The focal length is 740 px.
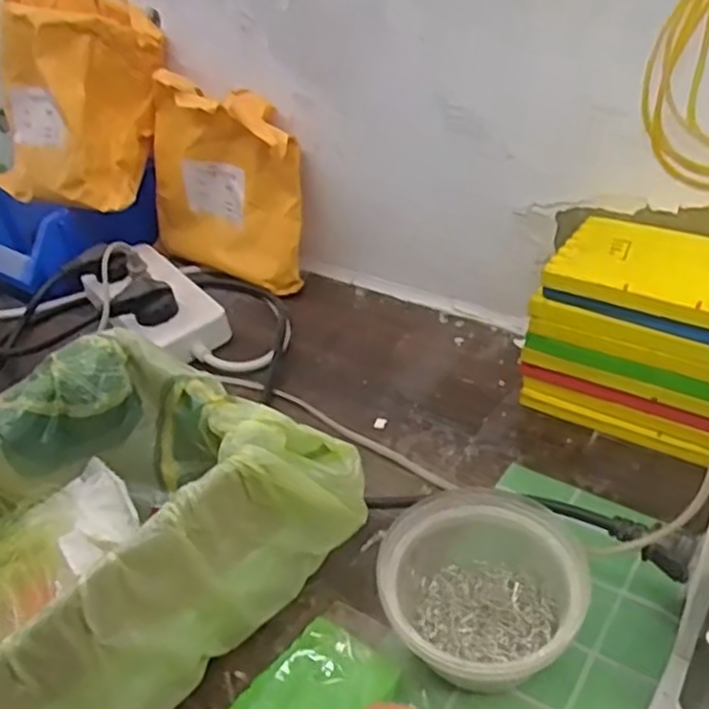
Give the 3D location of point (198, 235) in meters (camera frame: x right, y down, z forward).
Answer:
(-0.148, -0.112, 0.697)

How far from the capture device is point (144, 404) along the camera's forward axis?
41.9 centimetres

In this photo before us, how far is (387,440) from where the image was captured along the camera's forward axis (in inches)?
19.73

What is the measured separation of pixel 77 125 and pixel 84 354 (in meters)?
0.29

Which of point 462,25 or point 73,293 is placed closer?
point 462,25

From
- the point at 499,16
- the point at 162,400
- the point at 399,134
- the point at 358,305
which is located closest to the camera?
the point at 162,400

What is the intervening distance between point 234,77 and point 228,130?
4.7 centimetres

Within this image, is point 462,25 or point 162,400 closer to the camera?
point 162,400

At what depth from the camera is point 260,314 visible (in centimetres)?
64.9

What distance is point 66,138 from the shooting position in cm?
62.4

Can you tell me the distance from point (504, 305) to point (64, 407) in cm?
33.7

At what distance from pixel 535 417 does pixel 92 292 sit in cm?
39.9

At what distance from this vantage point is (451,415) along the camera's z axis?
0.51 metres

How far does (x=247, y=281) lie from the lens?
26.27 inches

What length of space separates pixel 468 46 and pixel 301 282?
250 mm

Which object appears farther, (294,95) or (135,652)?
(294,95)

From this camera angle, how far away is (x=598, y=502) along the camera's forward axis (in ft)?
1.46

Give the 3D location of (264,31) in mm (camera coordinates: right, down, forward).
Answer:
(-69, -249, 564)

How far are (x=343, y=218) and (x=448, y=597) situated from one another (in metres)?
0.35

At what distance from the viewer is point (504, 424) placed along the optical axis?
19.86 inches

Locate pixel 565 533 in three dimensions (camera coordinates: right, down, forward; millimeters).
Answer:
(105, 89, 366)

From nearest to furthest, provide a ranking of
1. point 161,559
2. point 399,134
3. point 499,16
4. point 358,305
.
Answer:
1. point 161,559
2. point 499,16
3. point 399,134
4. point 358,305

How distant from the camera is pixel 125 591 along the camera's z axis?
0.32m
